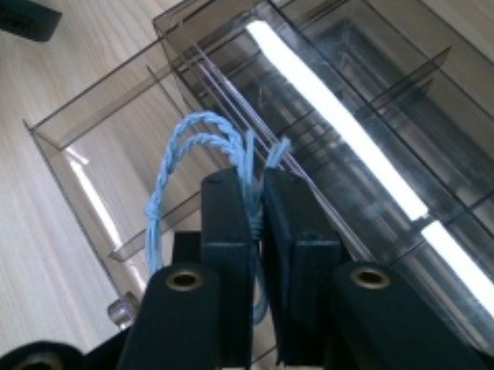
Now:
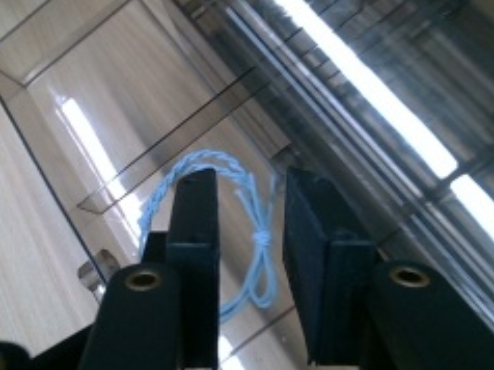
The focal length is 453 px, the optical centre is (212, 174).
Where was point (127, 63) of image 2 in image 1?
[139, 125]
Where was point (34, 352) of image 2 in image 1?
out of view
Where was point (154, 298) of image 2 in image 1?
on the gripper
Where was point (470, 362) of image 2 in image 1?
on the gripper
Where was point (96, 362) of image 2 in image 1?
on the gripper
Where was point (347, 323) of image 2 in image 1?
on the gripper
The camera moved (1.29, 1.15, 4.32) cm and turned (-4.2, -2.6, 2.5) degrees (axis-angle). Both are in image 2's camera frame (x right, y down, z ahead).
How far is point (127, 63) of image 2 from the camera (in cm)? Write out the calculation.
Same point in image 1: (139, 125)
Lens distortion: small
Without the rotation = (139, 125) rotated by (4.2, 2.6, -2.5) degrees = (157, 94)
Disparity in y = 94 - 63 = 31 px
Pixels from centre = 94 - 174 = -80 px
Depth = (focal length * move down - pixels from centre * move ahead) / disparity = (453 * 1.15 - (-80) * 4.32) / 31 = (520.95 - (-345.6)) / 31 = 866.55 / 31 = 28.0 cm
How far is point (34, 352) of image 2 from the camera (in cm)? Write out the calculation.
Same point in image 1: out of view, so can't triangulate
Depth ~ 24.1 cm
